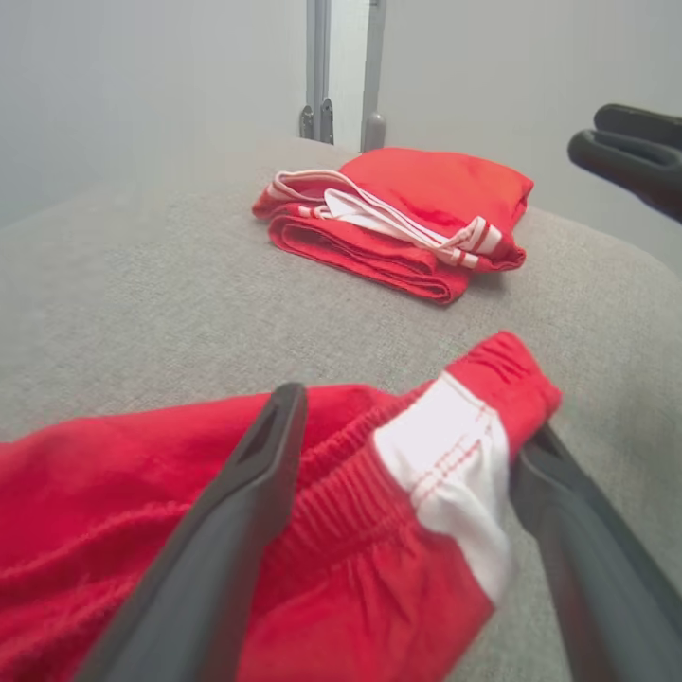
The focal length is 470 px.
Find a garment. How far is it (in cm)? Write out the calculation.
Pixel: (404, 219)
Opposite edges: (284, 172), (523, 252)
Apparent size = √((523 − 284)² + (252 − 172)²) = 252 px
Real size ≈ 16.1 cm
Depth = focal length × real size ÷ apparent size = 470 × 16.1 ÷ 252 = 30.0 cm
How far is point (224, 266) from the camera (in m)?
0.287
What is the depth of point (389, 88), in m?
0.873
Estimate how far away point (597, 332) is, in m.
0.288
